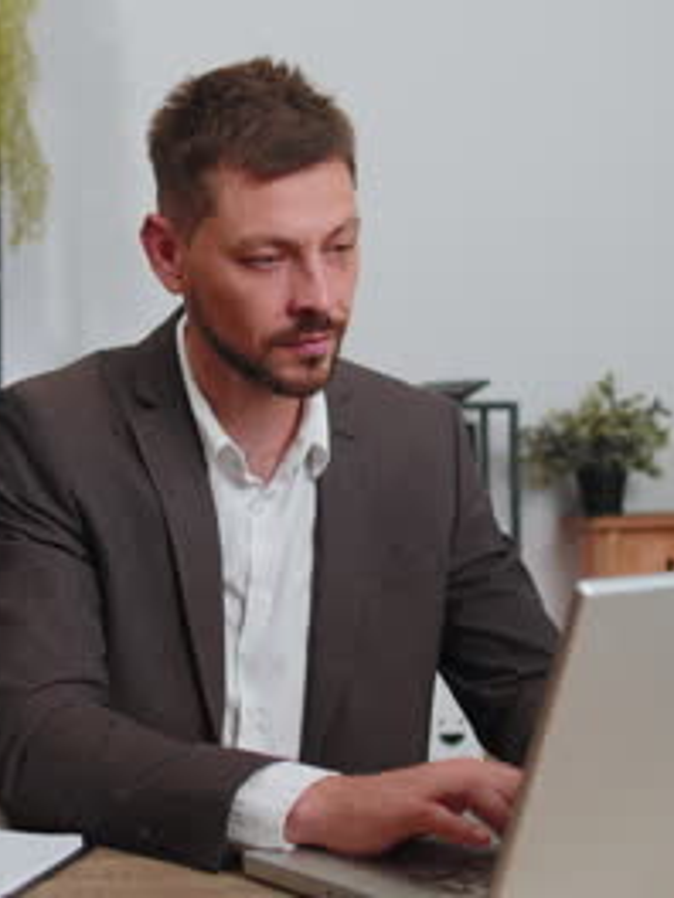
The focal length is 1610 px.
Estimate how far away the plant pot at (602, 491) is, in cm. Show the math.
Endpoints: (602, 465), (602, 516)
Actual size ≈ 11.4 cm
Size in the image = 516 - 465 = 51 px
Distance = focal length * actual size / size in the image = 1610 * 11.4 / 51 = 359.9 cm
